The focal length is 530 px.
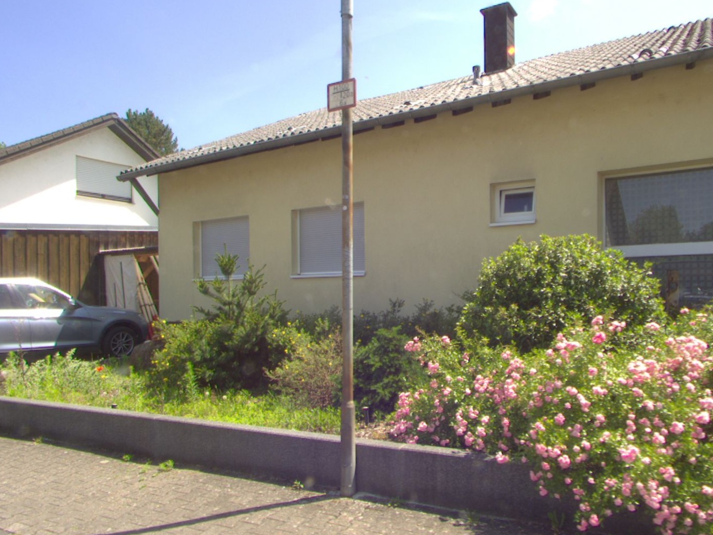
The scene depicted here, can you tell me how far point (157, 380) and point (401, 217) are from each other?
436 centimetres

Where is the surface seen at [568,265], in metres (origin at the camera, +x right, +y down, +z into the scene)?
(1.92, -0.02, 4.68)

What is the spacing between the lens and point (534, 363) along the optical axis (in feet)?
12.6

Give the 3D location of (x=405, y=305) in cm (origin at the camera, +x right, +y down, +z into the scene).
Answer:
(73, 53, 775)

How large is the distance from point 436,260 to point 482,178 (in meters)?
1.39

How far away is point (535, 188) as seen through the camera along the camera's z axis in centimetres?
777

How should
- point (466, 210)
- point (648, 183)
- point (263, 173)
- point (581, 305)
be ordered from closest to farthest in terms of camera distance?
point (581, 305) < point (648, 183) < point (466, 210) < point (263, 173)

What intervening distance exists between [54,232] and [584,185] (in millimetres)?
12235

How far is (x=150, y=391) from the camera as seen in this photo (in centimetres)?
736

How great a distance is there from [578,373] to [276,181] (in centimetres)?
787

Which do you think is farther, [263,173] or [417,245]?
[263,173]

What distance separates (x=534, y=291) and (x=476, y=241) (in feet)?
11.2

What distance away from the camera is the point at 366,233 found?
9074mm

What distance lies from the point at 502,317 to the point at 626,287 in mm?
1085

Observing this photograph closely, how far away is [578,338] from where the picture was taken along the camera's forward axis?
13.3 feet

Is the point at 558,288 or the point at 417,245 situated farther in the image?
the point at 417,245

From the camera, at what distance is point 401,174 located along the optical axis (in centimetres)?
870

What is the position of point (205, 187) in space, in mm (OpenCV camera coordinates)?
(-3158, -1626, 11485)

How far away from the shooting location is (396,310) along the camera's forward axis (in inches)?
311

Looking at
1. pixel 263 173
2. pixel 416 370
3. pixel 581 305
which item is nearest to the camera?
pixel 581 305

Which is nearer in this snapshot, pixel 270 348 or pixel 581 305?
pixel 581 305

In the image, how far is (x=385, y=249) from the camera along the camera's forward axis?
8854mm

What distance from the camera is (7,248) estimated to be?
1261 cm
